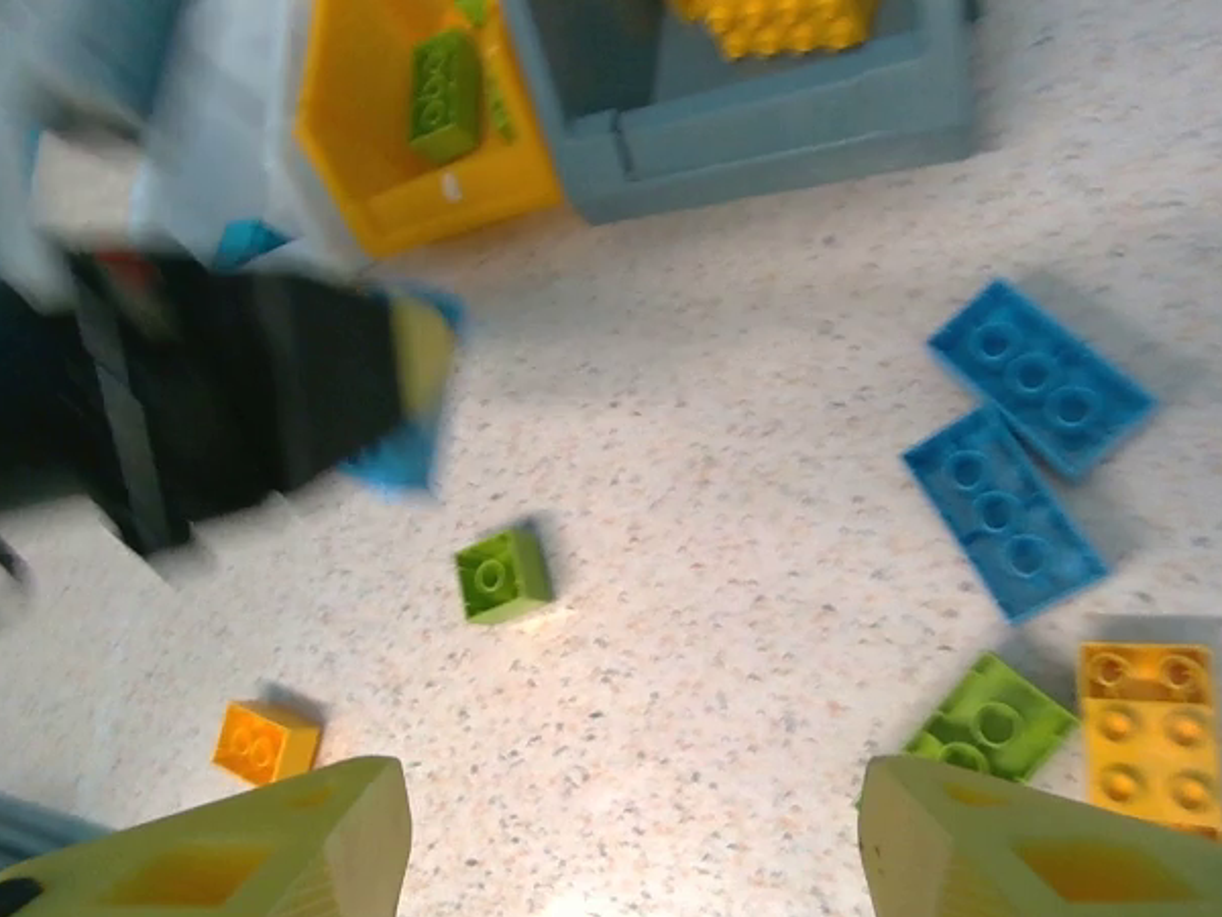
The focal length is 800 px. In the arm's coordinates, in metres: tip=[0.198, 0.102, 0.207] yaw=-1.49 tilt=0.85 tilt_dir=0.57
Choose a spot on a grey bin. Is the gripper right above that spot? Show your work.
Grey bin: at (660, 123)
Going straight down, the gripper lands at: (917, 739)
Gap right in the picture ≈ -0.058 m
Gap up in the picture ≈ 0.219 m
Picture right, in the arm's axes = (cos(yaw), sin(yaw)) = (cos(-1.49), sin(-1.49)) = (0.081, -0.997)
Picture up, in the arm's axes = (-sin(yaw), cos(yaw)) = (0.997, 0.081)
Move = gap right × picture right + gap up × picture up = -0.058 × (0.081, -0.997) + 0.219 × (0.997, 0.081) = (0.214, 0.076) m
Goal = tip + move = (0.198, 0.102) + (0.214, 0.076) = (0.412, 0.178) m
Distance to move = √(0.214² + 0.076²) = 0.227 m
Lined up (within 0.02 m)? 0.227 ≥ 0.02, so no
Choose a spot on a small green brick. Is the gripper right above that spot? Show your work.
Small green brick: at (502, 569)
Going straight down, the gripper lands at: (917, 739)
Gap right in the picture ≈ -0.154 m
Gap up in the picture ≈ 0.068 m
Picture right, in the arm's axes = (cos(yaw), sin(yaw)) = (cos(-1.49), sin(-1.49)) = (0.081, -0.997)
Picture up, in the arm's axes = (-sin(yaw), cos(yaw)) = (0.997, 0.081)
Move = gap right × picture right + gap up × picture up = -0.154 × (0.081, -0.997) + 0.068 × (0.997, 0.081) = (0.055, 0.159) m
Goal = tip + move = (0.198, 0.102) + (0.055, 0.159) = (0.253, 0.261) m
Distance to move = √(0.055² + 0.159²) = 0.168 m
Lined up (within 0.02 m)? 0.168 ≥ 0.02, so no
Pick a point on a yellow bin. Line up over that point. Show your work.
Yellow bin: at (402, 202)
Going straight down, the gripper lands at: (917, 739)
Gap right in the picture ≈ -0.203 m
Gap up in the picture ≈ 0.246 m
Picture right, in the arm's axes = (cos(yaw), sin(yaw)) = (cos(-1.49), sin(-1.49)) = (0.081, -0.997)
Picture up, in the arm's axes = (-sin(yaw), cos(yaw)) = (0.997, 0.081)
Move = gap right × picture right + gap up × picture up = -0.203 × (0.081, -0.997) + 0.246 × (0.997, 0.081) = (0.229, 0.222) m
Goal = tip + move = (0.198, 0.102) + (0.229, 0.222) = (0.427, 0.324) m
Distance to move = √(0.229² + 0.222²) = 0.319 m
Lined up already (within 0.02 m)? 0.319 ≥ 0.02, so no
